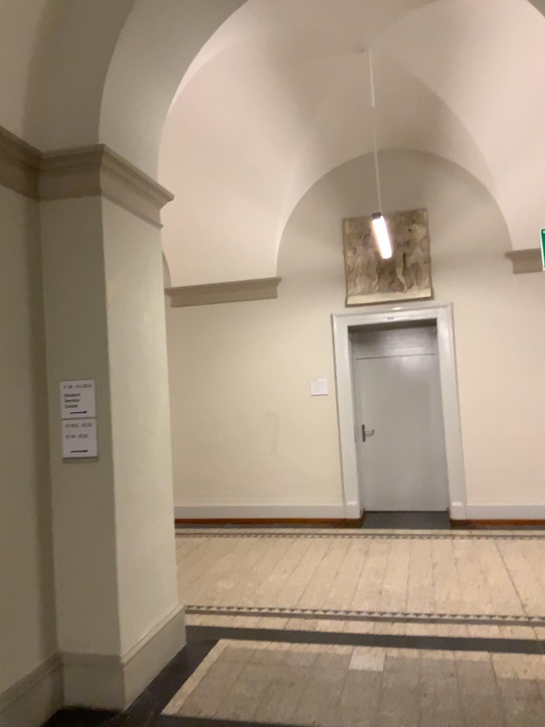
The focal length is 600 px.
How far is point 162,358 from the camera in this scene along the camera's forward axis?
396 cm

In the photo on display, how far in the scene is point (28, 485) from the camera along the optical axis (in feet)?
10.5

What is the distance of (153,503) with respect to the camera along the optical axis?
3.71 metres

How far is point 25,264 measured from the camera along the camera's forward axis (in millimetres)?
3277

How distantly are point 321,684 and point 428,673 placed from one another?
0.62 metres

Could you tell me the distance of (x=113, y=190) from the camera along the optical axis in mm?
3566

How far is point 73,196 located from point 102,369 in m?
0.98

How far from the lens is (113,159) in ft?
11.8

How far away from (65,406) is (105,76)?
1867mm

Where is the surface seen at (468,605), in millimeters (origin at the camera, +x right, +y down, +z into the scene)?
(1415, 1789, 4324)

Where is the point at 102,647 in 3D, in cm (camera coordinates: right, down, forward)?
(-89, 154, 317)

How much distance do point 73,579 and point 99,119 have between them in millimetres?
2552

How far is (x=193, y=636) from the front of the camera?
13.4 feet

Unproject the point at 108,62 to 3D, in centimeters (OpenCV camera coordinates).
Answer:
(-92, -165, 340)

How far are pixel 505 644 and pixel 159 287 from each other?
125 inches

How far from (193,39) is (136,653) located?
3737 mm

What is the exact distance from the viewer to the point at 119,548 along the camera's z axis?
3268 millimetres

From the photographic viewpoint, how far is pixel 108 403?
3271 millimetres
